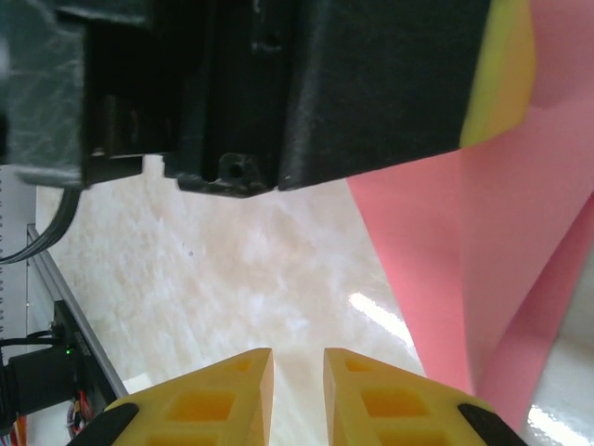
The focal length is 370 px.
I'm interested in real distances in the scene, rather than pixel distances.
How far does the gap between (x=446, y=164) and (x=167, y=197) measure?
0.625ft

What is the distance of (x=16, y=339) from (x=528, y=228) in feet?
1.529

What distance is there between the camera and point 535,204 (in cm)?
10.2

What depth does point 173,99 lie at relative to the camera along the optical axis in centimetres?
6.7

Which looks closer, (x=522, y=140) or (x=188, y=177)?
(x=188, y=177)

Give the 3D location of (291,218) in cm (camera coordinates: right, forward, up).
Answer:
(-0.3, 16.9, 0.4)

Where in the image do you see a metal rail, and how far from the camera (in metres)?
(80, 317), 0.407 metres

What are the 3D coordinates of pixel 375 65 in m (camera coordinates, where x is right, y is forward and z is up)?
(0.013, 0.061, 0.027)

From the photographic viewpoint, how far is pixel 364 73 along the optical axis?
6.1 centimetres

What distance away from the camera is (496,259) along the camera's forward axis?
11.0 cm

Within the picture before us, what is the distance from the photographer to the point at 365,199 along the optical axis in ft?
0.461

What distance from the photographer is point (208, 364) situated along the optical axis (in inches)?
8.98

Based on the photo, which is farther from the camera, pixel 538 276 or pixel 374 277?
pixel 374 277

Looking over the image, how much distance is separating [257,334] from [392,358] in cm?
7.9

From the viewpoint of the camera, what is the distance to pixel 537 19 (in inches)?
3.88

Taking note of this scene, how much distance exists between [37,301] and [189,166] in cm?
62.8

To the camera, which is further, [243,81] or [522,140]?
[522,140]

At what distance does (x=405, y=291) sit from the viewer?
131mm
